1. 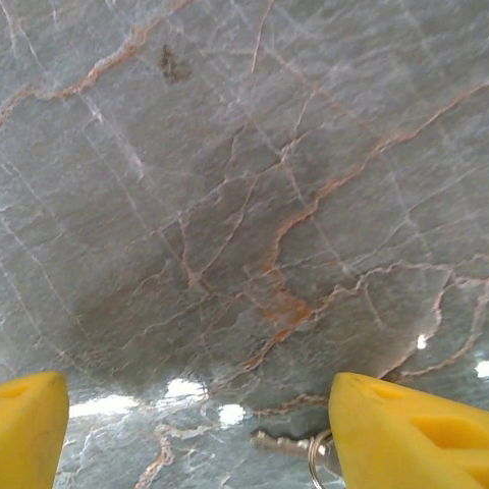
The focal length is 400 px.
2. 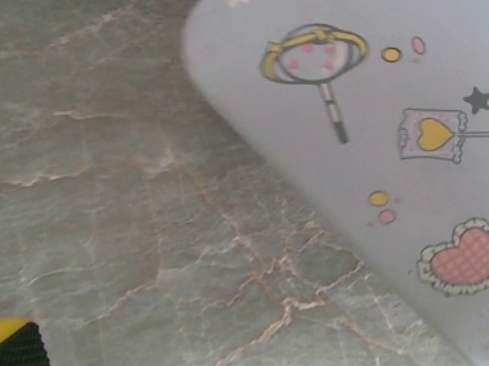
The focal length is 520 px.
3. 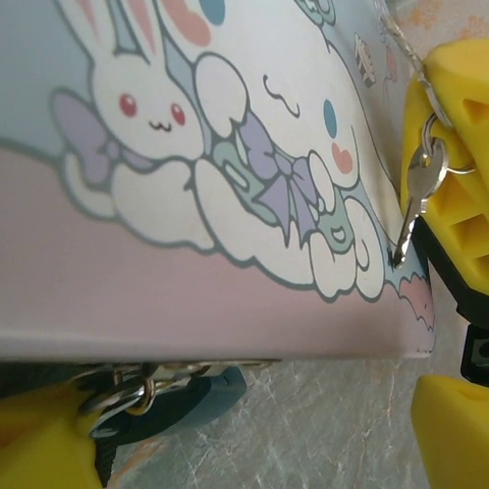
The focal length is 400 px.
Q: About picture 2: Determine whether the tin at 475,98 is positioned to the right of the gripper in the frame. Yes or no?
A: Yes
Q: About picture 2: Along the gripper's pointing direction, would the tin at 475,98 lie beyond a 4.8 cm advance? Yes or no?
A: No
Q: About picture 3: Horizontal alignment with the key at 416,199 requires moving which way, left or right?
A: Right
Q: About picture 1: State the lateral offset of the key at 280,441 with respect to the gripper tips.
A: Right by 2.0 cm
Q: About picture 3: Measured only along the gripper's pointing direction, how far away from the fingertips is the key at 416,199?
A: 2.2 cm
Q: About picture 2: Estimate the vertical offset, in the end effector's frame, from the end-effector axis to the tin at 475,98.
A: Up by 3.4 cm
